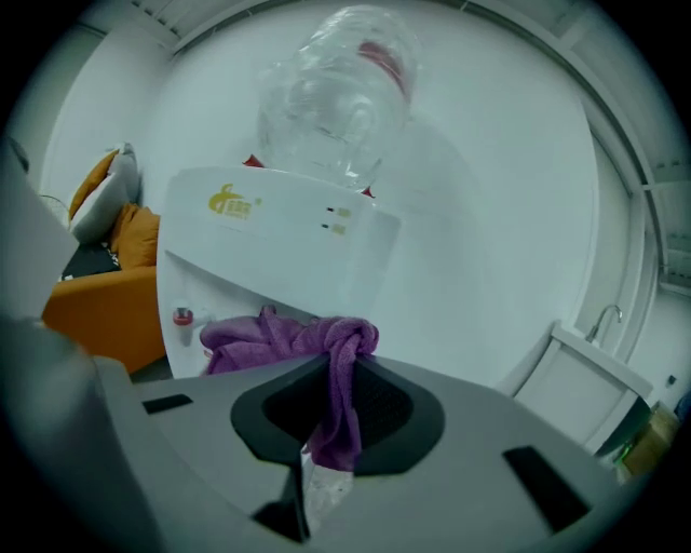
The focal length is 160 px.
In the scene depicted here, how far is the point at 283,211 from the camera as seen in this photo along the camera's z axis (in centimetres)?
12.2

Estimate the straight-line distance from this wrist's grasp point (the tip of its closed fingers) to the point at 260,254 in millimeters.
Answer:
97

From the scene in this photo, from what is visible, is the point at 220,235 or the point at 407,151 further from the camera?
the point at 407,151

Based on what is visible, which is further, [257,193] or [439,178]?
[439,178]

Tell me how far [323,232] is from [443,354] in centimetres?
54.5

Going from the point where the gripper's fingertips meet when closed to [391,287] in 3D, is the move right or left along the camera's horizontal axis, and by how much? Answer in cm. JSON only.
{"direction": "right", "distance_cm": 13.4}

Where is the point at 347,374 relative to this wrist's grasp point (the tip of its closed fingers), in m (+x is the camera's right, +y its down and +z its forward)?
(0.006, 0.011, -0.012)

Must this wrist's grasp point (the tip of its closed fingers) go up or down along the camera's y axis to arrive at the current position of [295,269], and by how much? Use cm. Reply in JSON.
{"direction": "up", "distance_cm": 5.6}

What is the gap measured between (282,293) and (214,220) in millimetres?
100

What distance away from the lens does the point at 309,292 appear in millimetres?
125

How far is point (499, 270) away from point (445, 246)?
0.672 ft

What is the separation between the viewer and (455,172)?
416 millimetres

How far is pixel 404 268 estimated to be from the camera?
1.563 ft

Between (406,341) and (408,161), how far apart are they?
0.558 meters

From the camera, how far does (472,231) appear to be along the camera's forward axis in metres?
0.429

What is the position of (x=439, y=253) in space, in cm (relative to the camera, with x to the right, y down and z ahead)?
(27.5, -6.1, 45.5)

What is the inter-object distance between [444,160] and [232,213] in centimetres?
58.5

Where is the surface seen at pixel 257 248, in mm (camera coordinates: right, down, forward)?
(-76, -21, 126)

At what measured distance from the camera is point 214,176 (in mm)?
124

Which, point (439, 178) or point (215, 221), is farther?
point (439, 178)

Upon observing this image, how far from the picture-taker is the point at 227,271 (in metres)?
0.130

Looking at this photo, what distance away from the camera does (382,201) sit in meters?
0.464

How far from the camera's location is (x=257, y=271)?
128 mm

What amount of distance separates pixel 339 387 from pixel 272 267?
0.333 feet

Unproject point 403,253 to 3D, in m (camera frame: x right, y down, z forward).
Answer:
(0.163, -0.060, 0.474)
